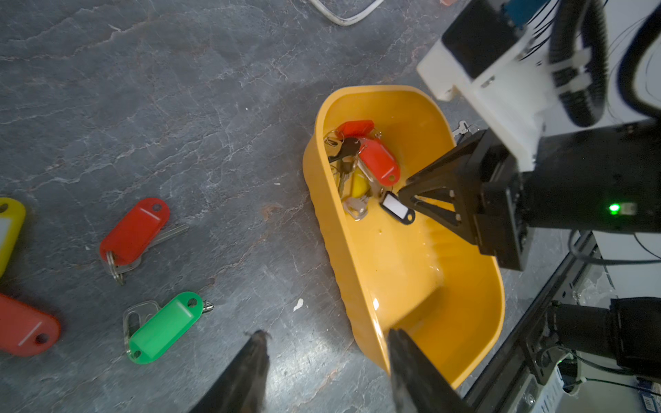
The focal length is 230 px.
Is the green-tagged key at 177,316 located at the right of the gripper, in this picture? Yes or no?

no

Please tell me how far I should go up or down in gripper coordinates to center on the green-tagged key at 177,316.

down 4.8 centimeters

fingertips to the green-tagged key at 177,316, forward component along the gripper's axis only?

5.1 centimeters

